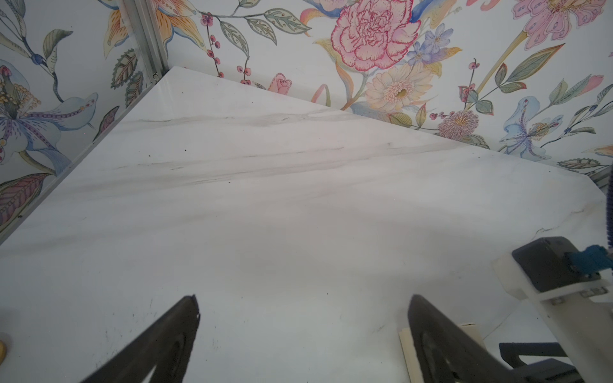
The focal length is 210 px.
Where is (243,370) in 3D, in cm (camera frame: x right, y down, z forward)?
(-6.0, 17.3, 21.6)

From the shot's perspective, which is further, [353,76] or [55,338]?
[353,76]

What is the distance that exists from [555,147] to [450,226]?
455 mm

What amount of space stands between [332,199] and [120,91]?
1.500ft

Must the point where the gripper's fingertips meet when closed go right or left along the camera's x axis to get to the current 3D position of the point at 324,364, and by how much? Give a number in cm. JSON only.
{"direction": "right", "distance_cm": 2.3}

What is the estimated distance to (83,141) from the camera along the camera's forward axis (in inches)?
14.50

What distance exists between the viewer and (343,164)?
414 millimetres

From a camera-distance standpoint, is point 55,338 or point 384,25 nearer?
point 55,338

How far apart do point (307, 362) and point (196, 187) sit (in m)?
0.26

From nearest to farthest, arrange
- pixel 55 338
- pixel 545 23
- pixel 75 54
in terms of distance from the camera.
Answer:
1. pixel 55 338
2. pixel 75 54
3. pixel 545 23

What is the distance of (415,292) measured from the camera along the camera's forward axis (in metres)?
0.30

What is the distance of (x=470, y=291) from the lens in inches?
12.49

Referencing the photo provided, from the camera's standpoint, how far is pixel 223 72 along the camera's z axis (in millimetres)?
499

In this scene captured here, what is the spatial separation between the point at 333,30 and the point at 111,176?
442 millimetres

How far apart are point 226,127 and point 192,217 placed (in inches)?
7.18

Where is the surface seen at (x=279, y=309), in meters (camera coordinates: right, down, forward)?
(-0.028, 0.135, 0.254)

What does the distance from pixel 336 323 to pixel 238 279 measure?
0.13 metres

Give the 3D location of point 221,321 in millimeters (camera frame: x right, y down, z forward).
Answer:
(-90, 138, 236)

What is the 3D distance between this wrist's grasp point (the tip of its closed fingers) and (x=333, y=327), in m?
0.19

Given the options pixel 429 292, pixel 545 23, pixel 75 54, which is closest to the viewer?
pixel 429 292

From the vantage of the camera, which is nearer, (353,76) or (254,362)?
(254,362)

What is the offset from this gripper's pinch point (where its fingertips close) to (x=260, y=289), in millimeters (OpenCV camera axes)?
(-52, 67, 166)

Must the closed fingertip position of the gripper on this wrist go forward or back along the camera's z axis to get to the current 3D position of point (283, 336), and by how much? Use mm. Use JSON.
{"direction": "forward", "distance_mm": 144}

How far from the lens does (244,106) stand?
17.71 inches

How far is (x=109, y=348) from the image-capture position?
0.673ft

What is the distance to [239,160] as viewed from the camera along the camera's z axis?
0.37 metres

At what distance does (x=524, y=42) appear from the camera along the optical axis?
0.40m
